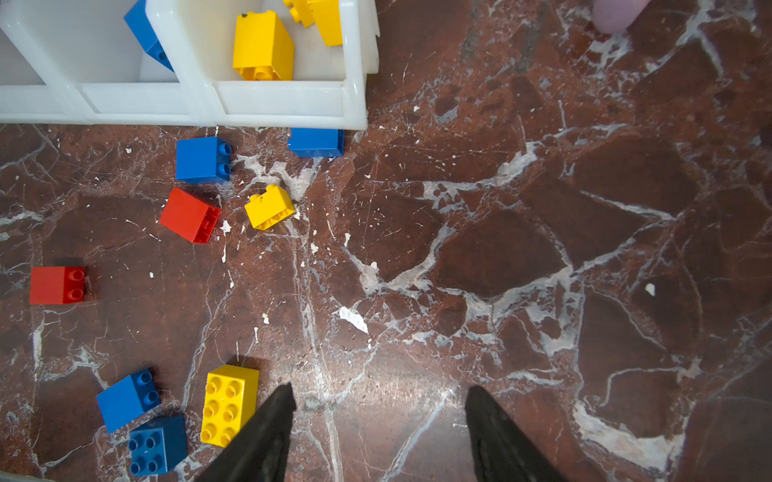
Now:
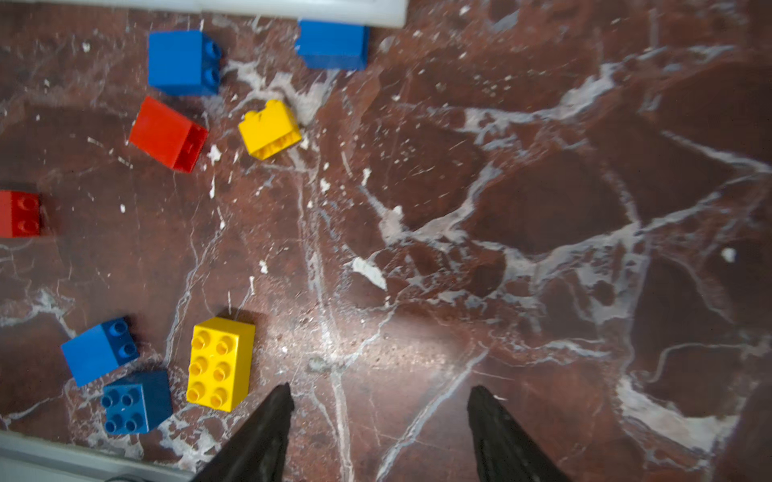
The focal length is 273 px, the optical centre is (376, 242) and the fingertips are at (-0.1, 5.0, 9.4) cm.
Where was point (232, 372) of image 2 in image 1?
[239, 412]
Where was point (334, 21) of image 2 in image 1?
[315, 128]
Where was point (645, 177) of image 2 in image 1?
[572, 228]
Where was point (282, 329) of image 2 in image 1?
[281, 372]
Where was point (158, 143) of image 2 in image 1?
[181, 221]
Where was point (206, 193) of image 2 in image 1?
[218, 259]
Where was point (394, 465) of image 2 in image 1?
out of view
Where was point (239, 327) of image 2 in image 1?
[245, 373]
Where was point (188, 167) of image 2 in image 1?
[205, 239]
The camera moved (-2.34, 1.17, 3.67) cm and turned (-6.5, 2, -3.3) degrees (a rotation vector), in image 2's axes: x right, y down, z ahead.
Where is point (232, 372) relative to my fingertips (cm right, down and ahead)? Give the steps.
In image 1: (239, 412)
Lens distortion: small
Corrected for the turn = (239, 412) rotated by (6.5, -2, 3.3) degrees = (227, 366)
Shift in y = 366 − 372 = -6 px, too small to triangulate
Depth ≈ 17.4 cm
Right of the camera ≈ -9.2 cm
Down from the camera ≈ 7.8 cm
Offset = (right, down, depth) − fingertips = (-9.2, 7.8, 17.4) − (-0.1, 5.0, 9.4) = (-9.1, 2.8, 8.0) cm
Would the fingertips close on that exact spot? no
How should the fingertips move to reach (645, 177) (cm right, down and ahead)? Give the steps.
In image 1: (572, 228)
Lens distortion: small
Corrected for the turn = (572, 228) rotated by (6.5, -2, 3.3) degrees = (561, 208)
Shift in x = 561 − 645 = -84 px
Pixels from centre = 561 − 376 = 185 px
Depth = (focal length × move right − pixels from centre × move ahead) / shift = (273 × (-2.34) − 185 × 3.67) / (-84) = (-638.82 − 678.95) / (-84) = -1317.77 / (-84) = 15.7 cm
Right of the camera ≈ 15.6 cm
Down from the camera ≈ -3.5 cm
Offset = (right, down, depth) − fingertips = (15.6, -3.5, 15.7) − (-0.1, 5.0, 9.4) = (15.7, -8.5, 6.3) cm
Would the fingertips close on that exact spot? no
